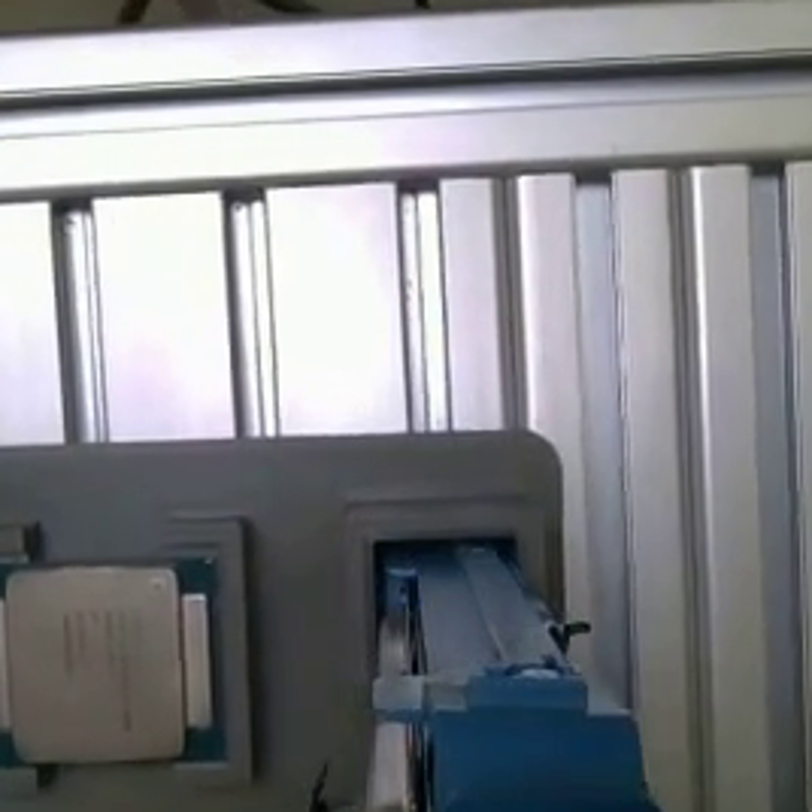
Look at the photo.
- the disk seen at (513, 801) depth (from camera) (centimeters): 10.1
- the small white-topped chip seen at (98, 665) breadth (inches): 1.5
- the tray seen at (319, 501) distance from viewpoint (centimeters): 26.5
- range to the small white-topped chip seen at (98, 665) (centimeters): 25.3
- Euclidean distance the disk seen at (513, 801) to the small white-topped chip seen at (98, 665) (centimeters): 16.8
